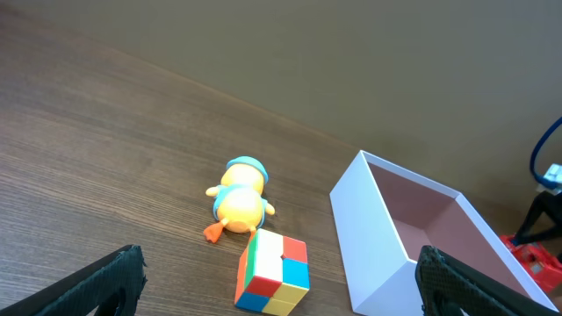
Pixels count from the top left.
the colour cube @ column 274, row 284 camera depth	22.7 centimeters
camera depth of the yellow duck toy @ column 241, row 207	29.0 centimeters
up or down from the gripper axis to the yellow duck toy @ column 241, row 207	Down
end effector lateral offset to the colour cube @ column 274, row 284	0.5 centimeters to the left
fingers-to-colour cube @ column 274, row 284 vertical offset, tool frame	11.8 centimeters down
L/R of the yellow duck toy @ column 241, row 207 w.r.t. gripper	Left
